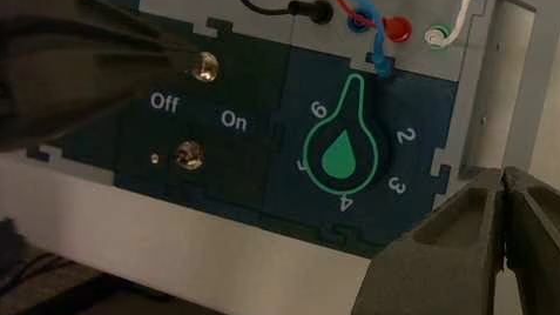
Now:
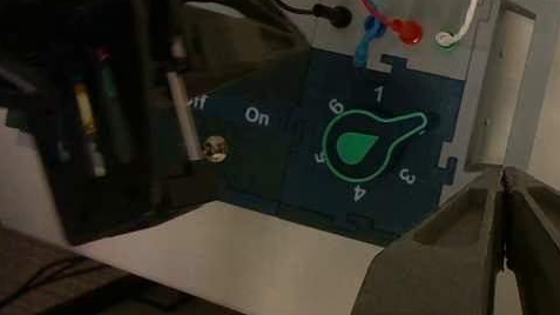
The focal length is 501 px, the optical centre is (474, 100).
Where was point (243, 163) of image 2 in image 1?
[220, 171]
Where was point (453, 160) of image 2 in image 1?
[446, 168]
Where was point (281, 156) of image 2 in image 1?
[260, 164]
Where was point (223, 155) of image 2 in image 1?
[199, 162]
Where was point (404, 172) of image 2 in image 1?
[393, 180]
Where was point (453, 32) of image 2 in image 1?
[445, 30]
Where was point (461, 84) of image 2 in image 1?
[455, 85]
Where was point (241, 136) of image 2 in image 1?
[217, 142]
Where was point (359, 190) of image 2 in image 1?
[346, 200]
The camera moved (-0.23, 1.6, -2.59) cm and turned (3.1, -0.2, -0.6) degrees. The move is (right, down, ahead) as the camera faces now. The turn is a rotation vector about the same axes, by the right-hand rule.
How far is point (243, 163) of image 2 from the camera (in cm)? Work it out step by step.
Match in image 1: (220, 171)
Lens distortion: small
With the camera's turn undone = (220, 171) rotated by (-3.1, 0.2, 0.6) degrees = (219, 196)
Disparity in y = 196 - 163 = 33 px
Pixels from centre = 196 - 100 = 96 px
Depth = (focal length · move down - pixels from centre · move ahead) / disparity = (501 · 1.6 - 96 · (-2.59)) / 33 = (801.6 - (-248.64)) / 33 = 1050.24 / 33 = 31.8 cm
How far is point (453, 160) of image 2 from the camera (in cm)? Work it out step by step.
Match in image 1: (446, 168)
Lens distortion: small
With the camera's turn undone = (446, 168) rotated by (-3.1, 0.2, 0.6) degrees = (447, 196)
Disparity in y = 196 - 160 = 36 px
Pixels from centre = 196 - 100 = 96 px
Depth = (focal length · move down - pixels from centre · move ahead) / disparity = (501 · 1.6 - 96 · (-2.59)) / 36 = (801.6 - (-248.64)) / 36 = 1050.24 / 36 = 29.2 cm
